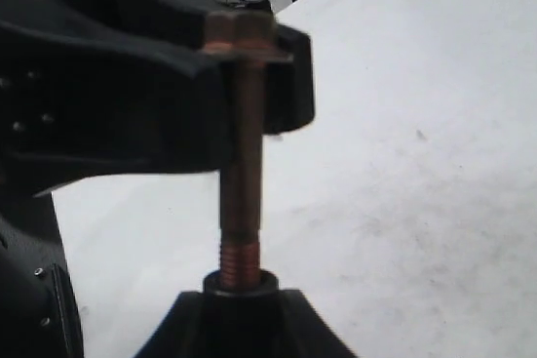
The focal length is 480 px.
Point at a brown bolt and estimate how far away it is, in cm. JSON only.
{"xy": [240, 36], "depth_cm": 9.7}
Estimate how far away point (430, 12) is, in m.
0.559
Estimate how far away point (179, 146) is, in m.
0.109
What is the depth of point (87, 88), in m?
0.122
